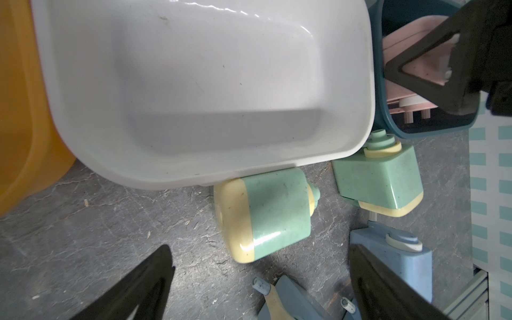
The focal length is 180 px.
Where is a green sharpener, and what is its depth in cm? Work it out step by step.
Position in the image: (266, 214)
Opposite edges: (261, 174), (278, 250)
Span in pixels = sqrt((278 - 261)**2 + (250 - 174)**2) = 78 px
Real span ~ 5.1 cm
Distance = focal length * real span / span in pixels = 180 * 5.1 / 78 = 11.8 cm
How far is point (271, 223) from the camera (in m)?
0.12
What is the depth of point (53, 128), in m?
0.09
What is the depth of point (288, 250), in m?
0.22
